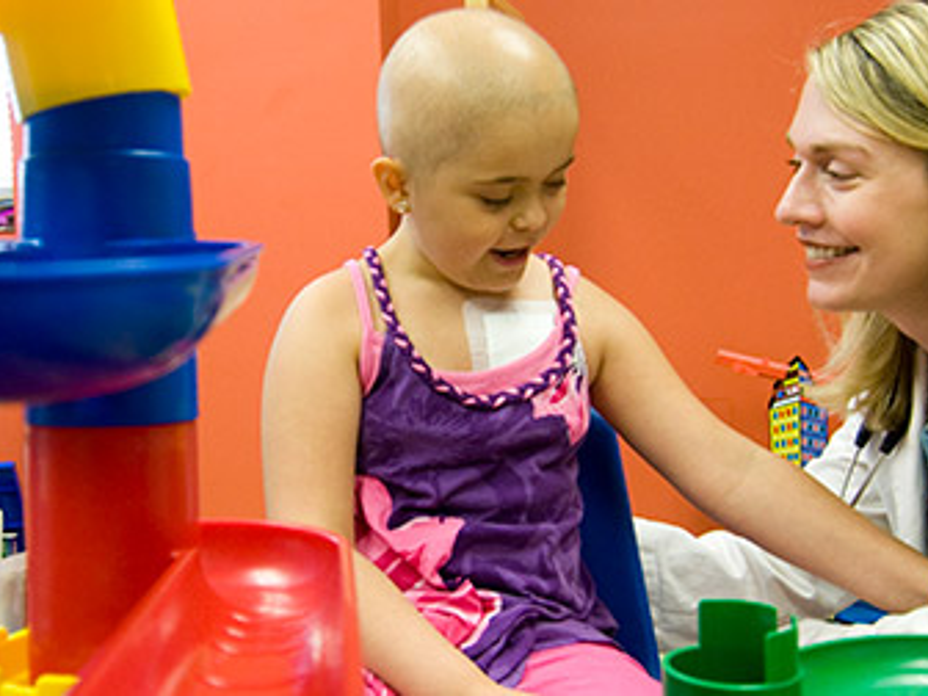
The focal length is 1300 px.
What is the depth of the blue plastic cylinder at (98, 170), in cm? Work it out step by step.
Opposite edges: (24, 170), (190, 170)
True span: about 6.4 cm
Span in the image = 190 - 24 = 166 px
Distance = focal length * true span / span in the image = 1300 * 6.4 / 166 = 50.1 cm
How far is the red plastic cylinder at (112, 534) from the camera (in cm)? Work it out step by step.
Opposite edges: (76, 427), (76, 673)
True span: about 10.0 cm
Span in the image = 673 - 427 = 246 px
Distance = focal length * true span / span in the image = 1300 * 10.0 / 246 = 52.8 cm
